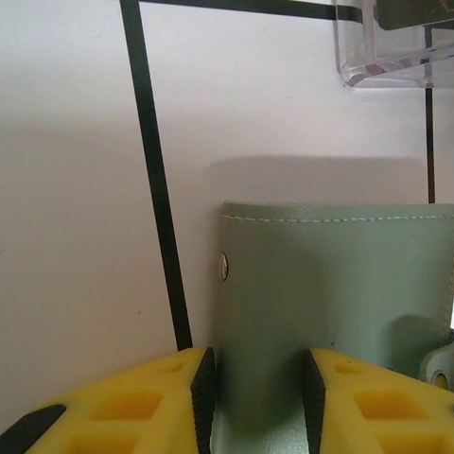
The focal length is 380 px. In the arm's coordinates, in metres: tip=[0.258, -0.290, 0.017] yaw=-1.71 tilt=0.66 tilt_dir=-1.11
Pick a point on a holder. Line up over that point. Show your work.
Holder: at (340, 294)
Going straight down, the gripper lands at: (259, 365)
Error right in the picture ≈ 0.018 m
Error up in the picture ≈ 0.018 m
Picture right, in the arm's axes = (cos(yaw), sin(yaw)) = (cos(-1.71), sin(-1.71)) = (-0.139, -0.990)
Picture up, in the arm's axes = (-sin(yaw), cos(yaw)) = (0.990, -0.139)
Move = error right · picture right + error up · picture up = 0.018 · (-0.139, -0.990) + 0.018 · (0.990, -0.139) = (0.015, -0.020) m
Goal = tip + move = (0.258, -0.290) + (0.015, -0.020) = (0.273, -0.310) m
Length of the move = √(0.015² + (-0.020)²) = 0.025 m
Already lined up (within 0.02 m)? 0.025 ≥ 0.02, so no
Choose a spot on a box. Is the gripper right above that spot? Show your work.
Box: at (445, 43)
Going straight down, the gripper lands at: (259, 365)
Error right in the picture ≈ 0.051 m
Error up in the picture ≈ 0.083 m
Picture right, in the arm's axes = (cos(yaw), sin(yaw)) = (cos(-1.71), sin(-1.71)) = (-0.139, -0.990)
Picture up, in the arm's axes = (-sin(yaw), cos(yaw)) = (0.990, -0.139)
Move = error right · picture right + error up · picture up = 0.051 · (-0.139, -0.990) + 0.083 · (0.990, -0.139) = (0.075, -0.062) m
Goal = tip + move = (0.258, -0.290) + (0.075, -0.062) = (0.333, -0.352) m
Length of the move = √(0.075² + (-0.062)²) = 0.097 m
Lined up (within 0.02 m)? 0.097 ≥ 0.02, so no
